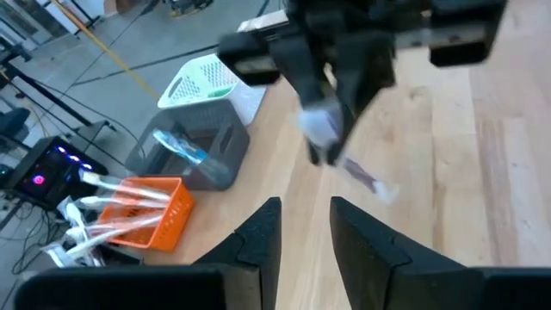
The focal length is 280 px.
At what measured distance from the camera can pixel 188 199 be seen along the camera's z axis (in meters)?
0.46

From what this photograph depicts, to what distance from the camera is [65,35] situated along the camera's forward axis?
17.374 ft

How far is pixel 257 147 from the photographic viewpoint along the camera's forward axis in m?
0.49

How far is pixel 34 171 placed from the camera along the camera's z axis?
6.402 ft

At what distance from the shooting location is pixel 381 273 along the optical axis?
63mm

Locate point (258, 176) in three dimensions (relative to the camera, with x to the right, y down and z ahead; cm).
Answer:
(-3.0, 3.1, 44.9)

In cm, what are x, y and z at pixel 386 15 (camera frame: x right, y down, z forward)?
(6.7, -8.8, 17.1)

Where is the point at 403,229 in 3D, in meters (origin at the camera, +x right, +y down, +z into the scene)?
(0.140, 0.080, 0.310)

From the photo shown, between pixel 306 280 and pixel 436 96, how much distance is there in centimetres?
30.9

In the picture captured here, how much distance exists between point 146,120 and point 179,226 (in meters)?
2.55

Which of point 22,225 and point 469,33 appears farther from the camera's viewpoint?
point 22,225

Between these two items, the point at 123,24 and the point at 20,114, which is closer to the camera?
the point at 20,114

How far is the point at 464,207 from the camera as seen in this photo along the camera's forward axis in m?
0.30

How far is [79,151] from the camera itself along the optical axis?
2284mm

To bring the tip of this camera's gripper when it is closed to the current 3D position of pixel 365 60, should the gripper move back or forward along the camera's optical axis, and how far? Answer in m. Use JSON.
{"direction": "forward", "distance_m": 0.063}

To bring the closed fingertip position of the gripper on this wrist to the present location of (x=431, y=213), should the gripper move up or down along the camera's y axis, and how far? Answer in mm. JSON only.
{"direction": "down", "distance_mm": 43}

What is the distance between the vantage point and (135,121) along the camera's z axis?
2.77 m

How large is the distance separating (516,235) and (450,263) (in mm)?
284

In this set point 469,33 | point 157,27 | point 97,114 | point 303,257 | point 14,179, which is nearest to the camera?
point 469,33

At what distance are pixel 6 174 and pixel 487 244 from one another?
2.77m

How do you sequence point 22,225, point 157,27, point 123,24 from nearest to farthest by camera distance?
point 22,225
point 157,27
point 123,24

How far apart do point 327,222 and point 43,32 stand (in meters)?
6.69

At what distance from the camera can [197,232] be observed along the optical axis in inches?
17.05

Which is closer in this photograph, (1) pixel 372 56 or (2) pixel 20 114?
(1) pixel 372 56

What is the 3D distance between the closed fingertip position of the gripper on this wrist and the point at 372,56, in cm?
11.4

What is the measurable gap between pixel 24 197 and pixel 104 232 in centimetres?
211.0

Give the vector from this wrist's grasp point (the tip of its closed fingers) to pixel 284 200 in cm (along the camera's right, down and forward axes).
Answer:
(0.0, 4.2, 29.1)
